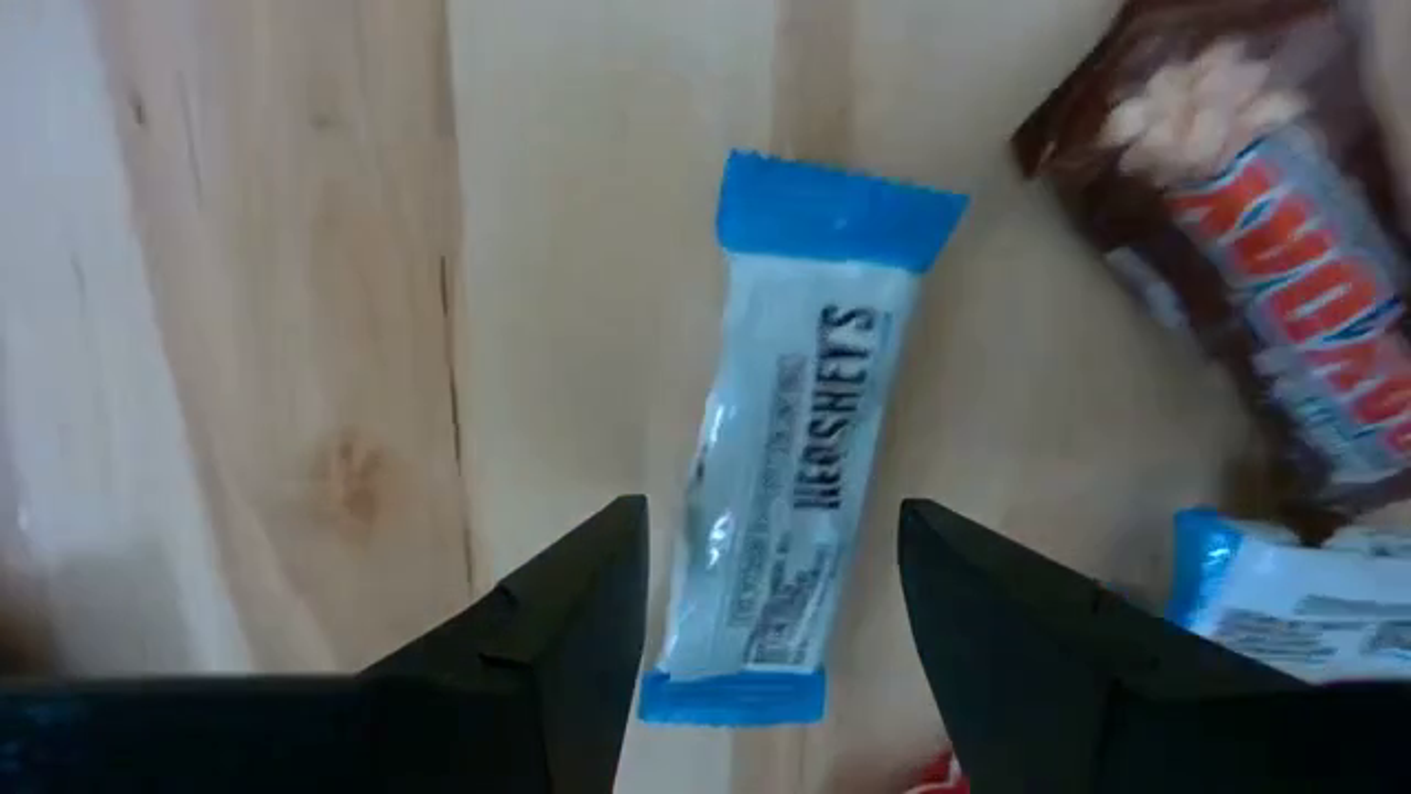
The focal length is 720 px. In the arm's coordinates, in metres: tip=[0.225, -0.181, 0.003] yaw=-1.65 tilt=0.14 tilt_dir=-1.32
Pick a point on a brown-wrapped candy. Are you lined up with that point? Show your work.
Brown-wrapped candy: at (1257, 245)
Where the gripper would land: (777, 528)
Gap right in the image ≈ 0.060 m
Gap up in the image ≈ 0.043 m
Image right, in the arm's axes = (cos(yaw), sin(yaw)) = (cos(-1.65), sin(-1.65)) = (-0.079, -0.997)
Image up, in the arm's axes = (-sin(yaw), cos(yaw)) = (0.997, -0.079)
Move = gap right · image right + gap up · image up = 0.060 · (-0.079, -0.997) + 0.043 · (0.997, -0.079) = (0.038, -0.063) m
Target = tip + move = (0.225, -0.181) + (0.038, -0.063) = (0.263, -0.244) m
Length of the move = √(0.038² + (-0.063)²) = 0.074 m
Lined up (within 0.02 m)? 0.074 ≥ 0.02, so no
